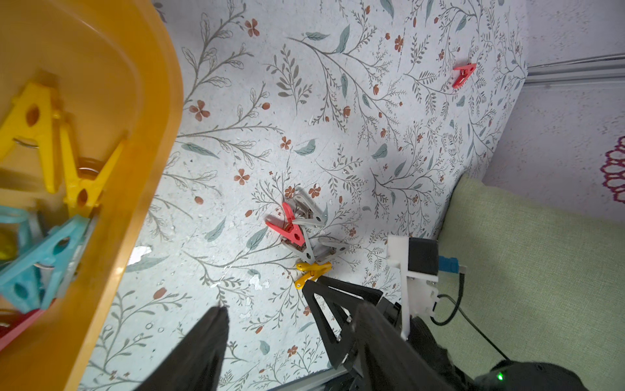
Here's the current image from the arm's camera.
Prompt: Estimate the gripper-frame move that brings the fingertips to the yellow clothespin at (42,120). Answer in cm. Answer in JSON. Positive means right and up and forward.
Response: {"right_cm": -13.9, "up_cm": 6.8, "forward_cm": 6.1}

